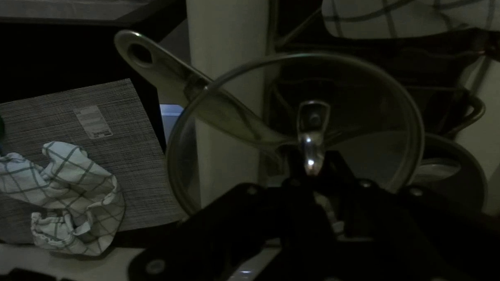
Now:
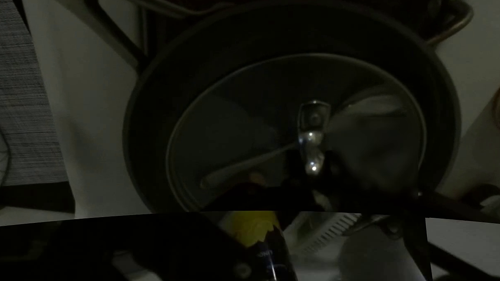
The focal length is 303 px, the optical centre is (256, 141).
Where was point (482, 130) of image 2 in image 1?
out of view
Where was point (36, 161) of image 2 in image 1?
[144, 210]
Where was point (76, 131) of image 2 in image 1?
[214, 197]
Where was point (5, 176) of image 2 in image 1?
[119, 224]
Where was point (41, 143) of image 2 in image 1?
[149, 196]
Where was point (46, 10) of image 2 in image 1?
[208, 129]
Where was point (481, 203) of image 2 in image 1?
out of view
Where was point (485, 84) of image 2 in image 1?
out of view
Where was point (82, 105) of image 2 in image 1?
[221, 180]
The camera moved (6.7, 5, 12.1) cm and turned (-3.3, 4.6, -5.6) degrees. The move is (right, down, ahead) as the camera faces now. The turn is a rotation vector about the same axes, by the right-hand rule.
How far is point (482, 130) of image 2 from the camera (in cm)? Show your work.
In image 1: out of view, so can't triangulate
Depth by eye ≈ 27.2 cm
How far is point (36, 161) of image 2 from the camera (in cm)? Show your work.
In image 1: (144, 210)
Lens distortion: small
Without the rotation = (144, 210) rotated by (3.3, -4.6, 5.6) degrees = (111, 181)
Shift in x = 111 − 36 = 75 px
Pixels from centre = 111 − 256 = -145 px
Depth = (focal length × move right − pixels from centre × move ahead) / shift = (303 × 6.7 − (-145) × 12.1) / 75 = (2030.1 − (-1754.5)) / 75 = 3784.6 / 75 = 50.5 cm
